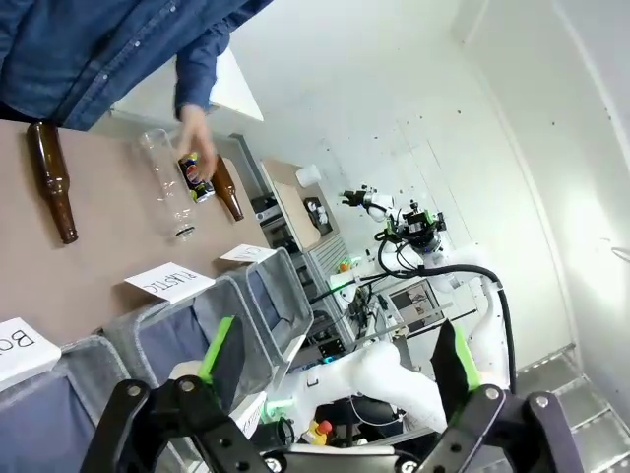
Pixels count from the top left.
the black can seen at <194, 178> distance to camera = 0.8 m
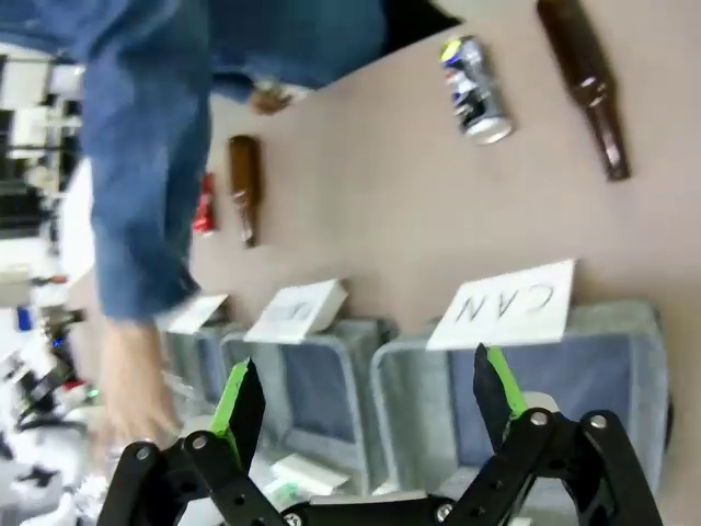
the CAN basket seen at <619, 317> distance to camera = 0.3 m
